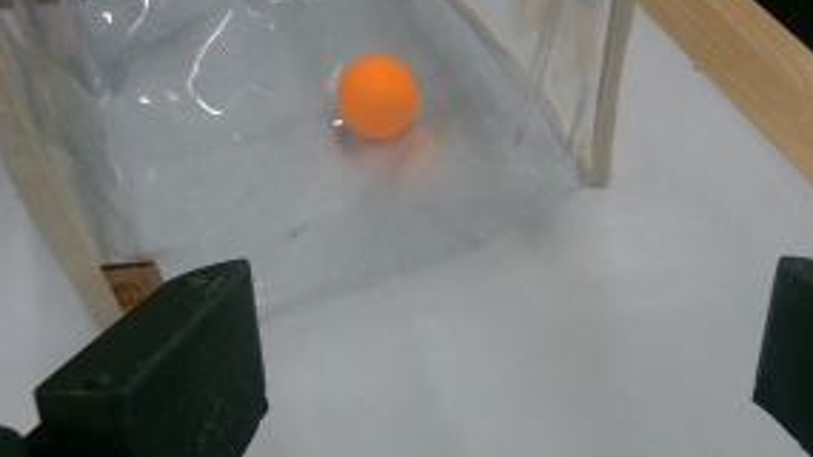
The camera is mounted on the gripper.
Suppose the picture is mirrored left-to-right. Is the small brown tag at (x=132, y=278) then to the right or left of the orange ball? Answer: right
Which direction would be a mistaken instruction for sliding from the orange ball over to the small brown tag at (x=132, y=278) in this image, left or right? Answer: right
